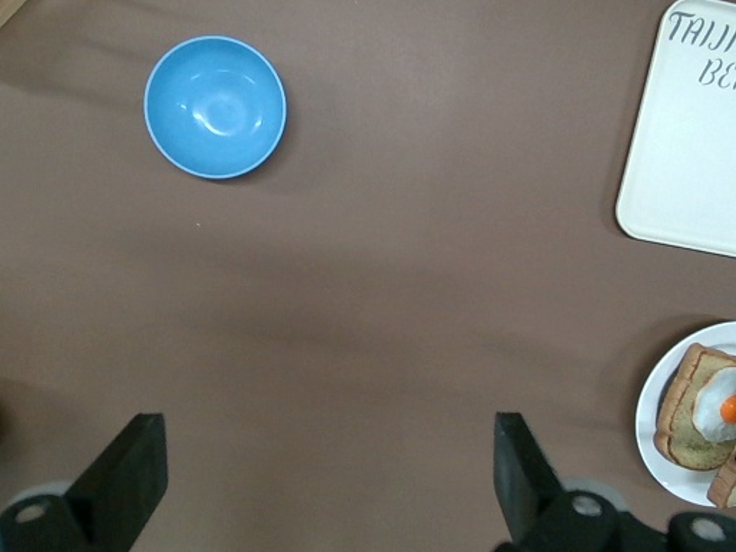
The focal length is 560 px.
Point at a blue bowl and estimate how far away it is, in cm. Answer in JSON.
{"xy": [214, 101], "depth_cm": 56.2}
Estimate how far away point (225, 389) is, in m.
0.614
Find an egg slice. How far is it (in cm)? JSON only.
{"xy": [722, 402], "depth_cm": 60.2}
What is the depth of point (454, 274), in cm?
61.1
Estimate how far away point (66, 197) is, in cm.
58.0
